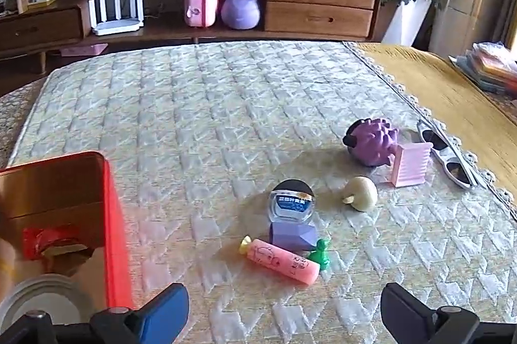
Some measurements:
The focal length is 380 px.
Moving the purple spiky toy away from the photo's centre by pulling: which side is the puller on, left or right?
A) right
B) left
A)

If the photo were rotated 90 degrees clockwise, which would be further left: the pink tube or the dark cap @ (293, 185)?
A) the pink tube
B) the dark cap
A)

